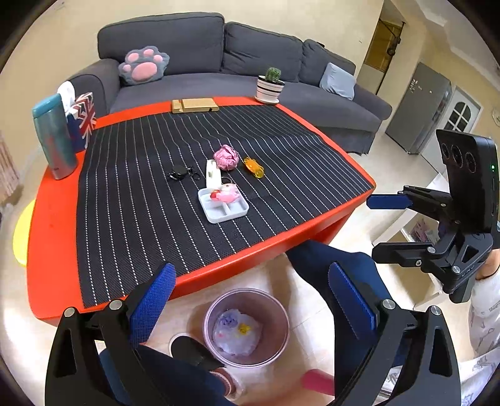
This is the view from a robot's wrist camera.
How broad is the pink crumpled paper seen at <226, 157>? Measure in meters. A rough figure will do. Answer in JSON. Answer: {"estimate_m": 0.04}
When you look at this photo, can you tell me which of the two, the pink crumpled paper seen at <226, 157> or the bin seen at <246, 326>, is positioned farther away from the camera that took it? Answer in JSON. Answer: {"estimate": "bin"}
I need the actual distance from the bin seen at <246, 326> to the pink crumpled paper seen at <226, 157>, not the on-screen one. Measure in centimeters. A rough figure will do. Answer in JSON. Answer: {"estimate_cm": 52}
